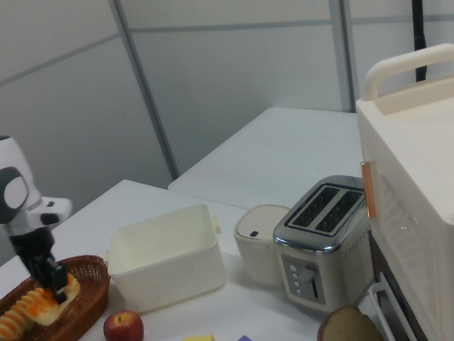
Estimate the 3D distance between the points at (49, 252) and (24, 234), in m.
0.057
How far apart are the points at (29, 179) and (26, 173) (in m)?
0.013
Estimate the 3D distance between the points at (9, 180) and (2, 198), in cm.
3.6
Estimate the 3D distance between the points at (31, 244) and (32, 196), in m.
0.094
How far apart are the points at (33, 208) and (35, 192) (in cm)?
3.2
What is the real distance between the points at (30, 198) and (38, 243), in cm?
9.3
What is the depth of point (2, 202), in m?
0.854
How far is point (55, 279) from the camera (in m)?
1.015
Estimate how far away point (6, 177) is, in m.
0.873
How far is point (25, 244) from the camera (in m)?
0.987
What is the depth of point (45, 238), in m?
1.007
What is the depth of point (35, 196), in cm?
97.4
